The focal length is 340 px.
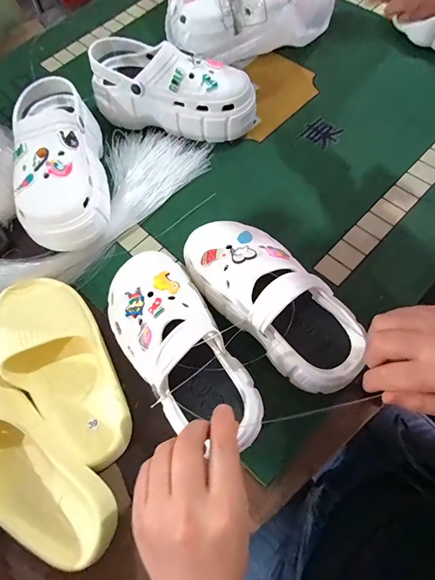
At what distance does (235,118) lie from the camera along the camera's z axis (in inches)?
20.08

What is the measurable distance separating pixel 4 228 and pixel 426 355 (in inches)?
21.90

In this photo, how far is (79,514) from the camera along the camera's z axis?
329 mm

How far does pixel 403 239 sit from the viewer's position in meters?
0.460

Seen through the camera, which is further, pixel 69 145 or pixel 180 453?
pixel 69 145

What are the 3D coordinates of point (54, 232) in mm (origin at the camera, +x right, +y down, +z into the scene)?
(-198, -71, 418)

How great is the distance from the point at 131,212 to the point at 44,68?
1.296 feet

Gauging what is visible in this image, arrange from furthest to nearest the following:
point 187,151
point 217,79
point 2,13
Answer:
point 2,13
point 187,151
point 217,79

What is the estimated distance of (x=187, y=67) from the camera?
19.04 inches

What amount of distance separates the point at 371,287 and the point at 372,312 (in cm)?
3.4

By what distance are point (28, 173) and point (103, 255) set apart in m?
0.134

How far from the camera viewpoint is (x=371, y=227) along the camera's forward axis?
0.470 m

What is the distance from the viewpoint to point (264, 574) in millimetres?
405

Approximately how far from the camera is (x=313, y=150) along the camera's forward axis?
1.765 ft

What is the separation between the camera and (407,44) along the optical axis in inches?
23.64

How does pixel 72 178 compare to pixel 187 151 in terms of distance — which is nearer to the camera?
pixel 72 178

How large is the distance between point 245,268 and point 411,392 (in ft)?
0.587

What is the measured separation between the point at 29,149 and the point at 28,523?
1.370 feet

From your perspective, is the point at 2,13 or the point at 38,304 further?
the point at 2,13

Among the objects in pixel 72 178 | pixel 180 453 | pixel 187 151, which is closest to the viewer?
pixel 180 453

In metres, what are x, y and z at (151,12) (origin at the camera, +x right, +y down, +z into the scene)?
(-0.137, -0.580, 0.716)

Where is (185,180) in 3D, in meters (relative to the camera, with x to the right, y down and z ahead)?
(-0.049, -0.167, 0.521)

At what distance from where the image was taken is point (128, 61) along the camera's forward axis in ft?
1.794
